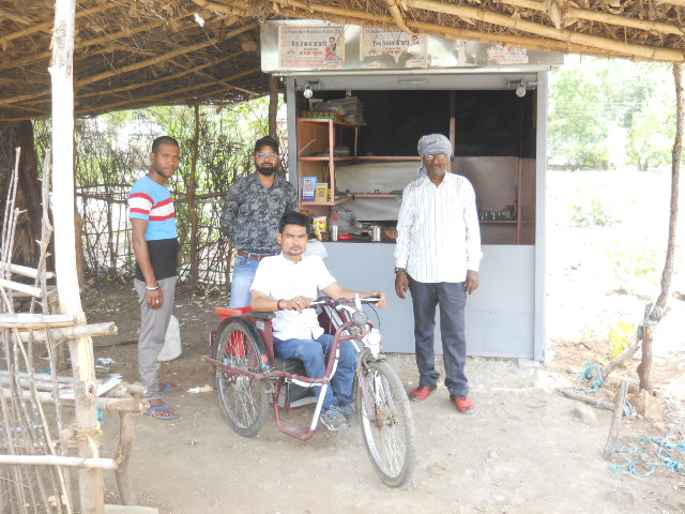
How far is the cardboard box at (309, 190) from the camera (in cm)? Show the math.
Edges: (309, 176), (309, 201)
True span ≈ 20.9 cm
Span in the image = 201 − 176 = 25 px
Focal length ≈ 670 px
Depth = focal length × true span ÷ span in the image = 670 × 20.9 ÷ 25 = 560.1 cm
